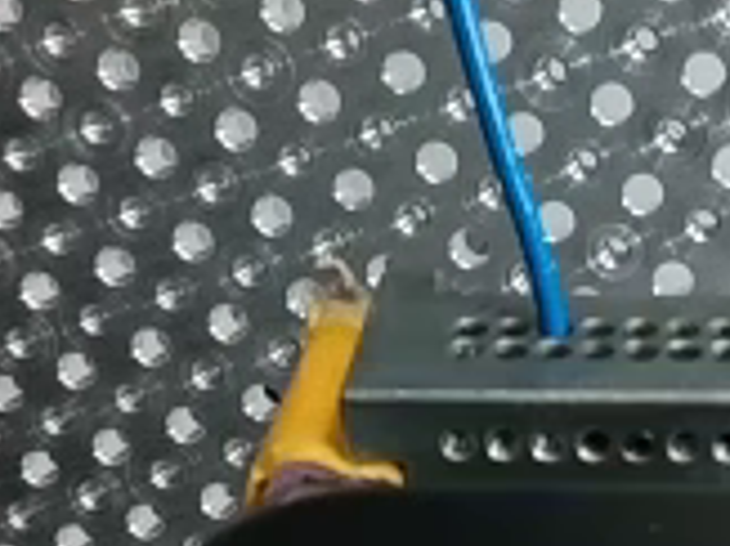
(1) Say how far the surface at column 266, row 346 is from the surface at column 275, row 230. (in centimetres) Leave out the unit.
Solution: 2.8
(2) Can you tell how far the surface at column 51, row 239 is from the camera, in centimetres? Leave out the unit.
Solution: 32.3
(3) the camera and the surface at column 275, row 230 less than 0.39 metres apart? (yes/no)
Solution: Yes.
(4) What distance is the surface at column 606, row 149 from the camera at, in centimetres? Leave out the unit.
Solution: 27.7
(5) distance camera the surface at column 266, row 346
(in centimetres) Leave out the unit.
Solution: 31.4
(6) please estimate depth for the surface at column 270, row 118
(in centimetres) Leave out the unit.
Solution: 29.8
